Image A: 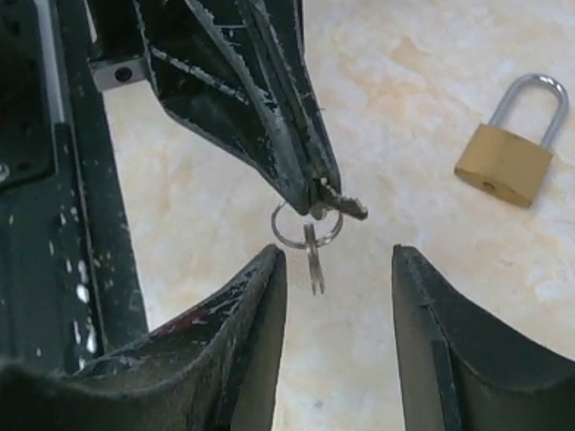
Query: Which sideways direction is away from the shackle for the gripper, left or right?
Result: left
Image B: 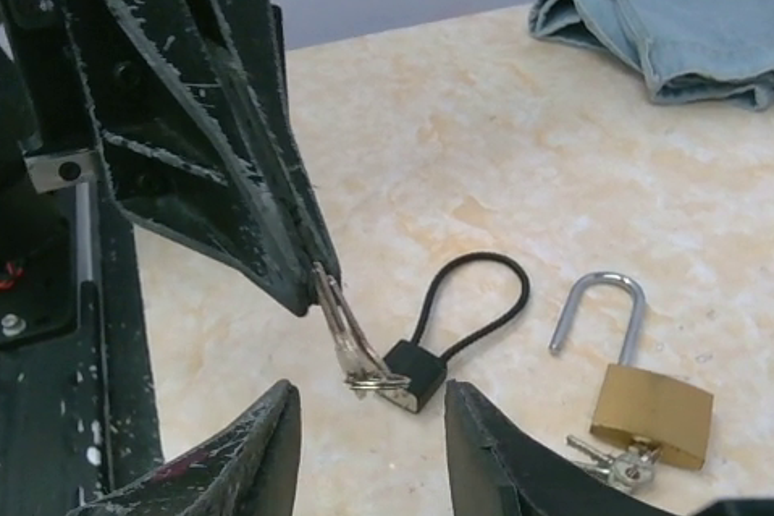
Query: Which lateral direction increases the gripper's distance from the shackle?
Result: left
